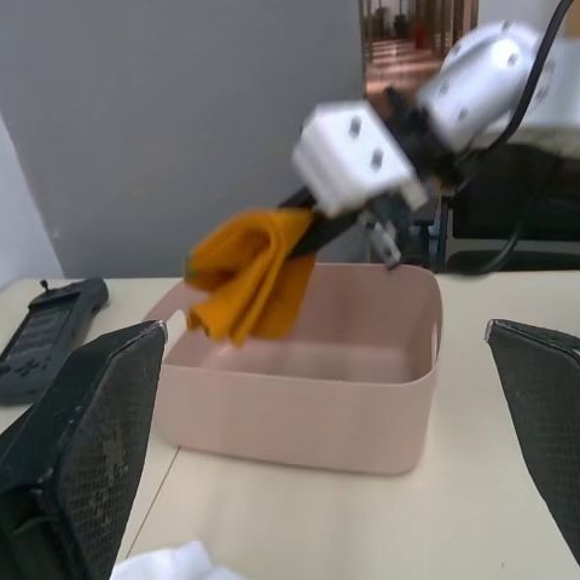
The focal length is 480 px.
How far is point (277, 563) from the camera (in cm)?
30.0
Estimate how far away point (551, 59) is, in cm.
25.3
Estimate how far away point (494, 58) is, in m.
0.253
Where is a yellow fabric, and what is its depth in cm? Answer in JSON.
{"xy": [241, 265], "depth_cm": 27.8}
